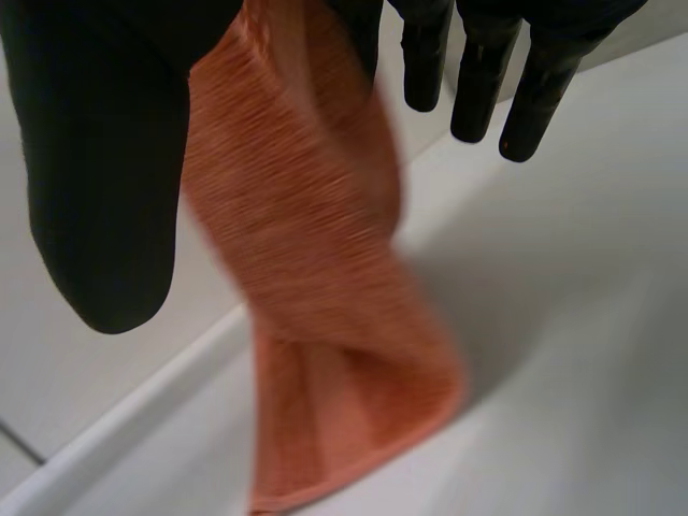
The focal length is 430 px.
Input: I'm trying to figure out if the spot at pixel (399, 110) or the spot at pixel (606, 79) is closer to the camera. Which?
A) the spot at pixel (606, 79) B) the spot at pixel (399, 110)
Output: A)
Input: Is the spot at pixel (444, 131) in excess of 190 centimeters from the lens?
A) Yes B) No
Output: B)
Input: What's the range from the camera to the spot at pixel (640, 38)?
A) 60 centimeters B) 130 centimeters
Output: A)
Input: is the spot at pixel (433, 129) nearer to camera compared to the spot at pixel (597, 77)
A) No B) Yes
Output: A)
